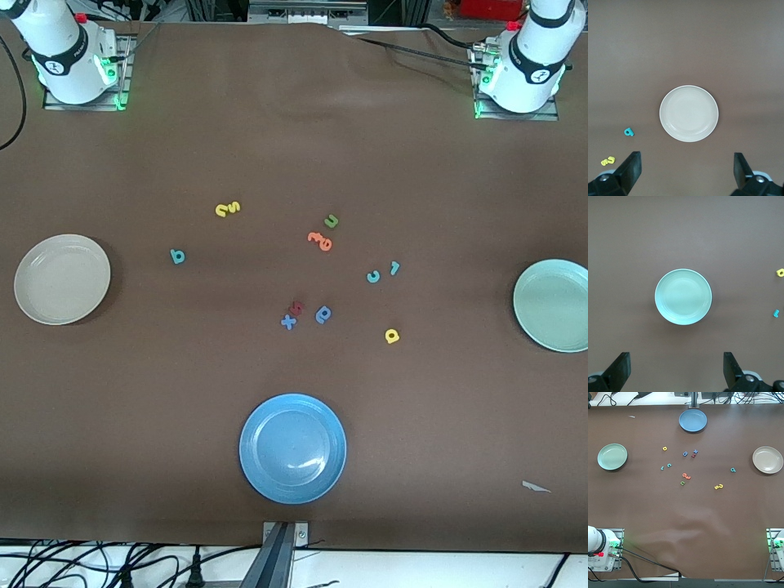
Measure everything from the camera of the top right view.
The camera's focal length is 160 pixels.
[INFO] gripper tip distance to the beige plate near (689, 113): 39 cm.
